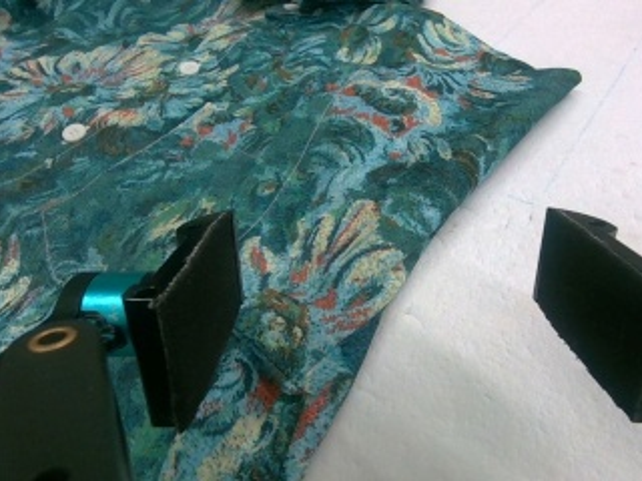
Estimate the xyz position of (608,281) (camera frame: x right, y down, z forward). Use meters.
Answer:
(0.051, 0.007, 0.074)

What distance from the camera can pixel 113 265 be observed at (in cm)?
18.0

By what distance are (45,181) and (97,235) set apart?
6.3cm

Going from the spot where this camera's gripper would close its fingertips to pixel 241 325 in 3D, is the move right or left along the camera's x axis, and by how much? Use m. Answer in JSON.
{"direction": "left", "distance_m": 0.040}

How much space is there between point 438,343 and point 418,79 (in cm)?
15.2

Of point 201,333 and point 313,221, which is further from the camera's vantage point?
point 313,221

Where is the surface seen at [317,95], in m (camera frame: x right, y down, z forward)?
(-0.001, -0.079, 0.237)

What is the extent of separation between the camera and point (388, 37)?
0.885ft

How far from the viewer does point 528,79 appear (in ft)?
0.69

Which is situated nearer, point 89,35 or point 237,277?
point 237,277

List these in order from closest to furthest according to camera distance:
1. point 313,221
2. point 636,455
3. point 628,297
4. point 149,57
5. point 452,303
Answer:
point 628,297, point 636,455, point 452,303, point 313,221, point 149,57

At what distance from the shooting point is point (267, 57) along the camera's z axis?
28.5cm

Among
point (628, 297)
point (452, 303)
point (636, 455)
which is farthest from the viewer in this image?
point (452, 303)

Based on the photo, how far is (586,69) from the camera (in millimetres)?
228

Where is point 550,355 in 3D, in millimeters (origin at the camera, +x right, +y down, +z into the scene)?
(70, 35, 128)

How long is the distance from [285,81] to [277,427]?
203 millimetres

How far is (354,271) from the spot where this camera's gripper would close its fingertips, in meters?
0.04

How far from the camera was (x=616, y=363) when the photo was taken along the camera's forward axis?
0.07 metres

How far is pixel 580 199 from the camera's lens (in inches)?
6.60

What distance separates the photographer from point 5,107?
29.1cm

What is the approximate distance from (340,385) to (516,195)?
108 millimetres

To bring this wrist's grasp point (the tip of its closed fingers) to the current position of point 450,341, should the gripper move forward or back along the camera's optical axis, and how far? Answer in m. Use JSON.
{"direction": "forward", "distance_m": 0.025}

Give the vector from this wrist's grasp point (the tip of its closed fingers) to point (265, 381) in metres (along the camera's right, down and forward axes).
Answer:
(-0.031, 0.035, 0.017)

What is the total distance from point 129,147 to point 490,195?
0.612 feet

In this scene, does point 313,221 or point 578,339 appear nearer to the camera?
point 578,339

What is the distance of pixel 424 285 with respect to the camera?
0.501 feet

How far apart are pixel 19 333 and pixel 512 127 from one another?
0.21 meters
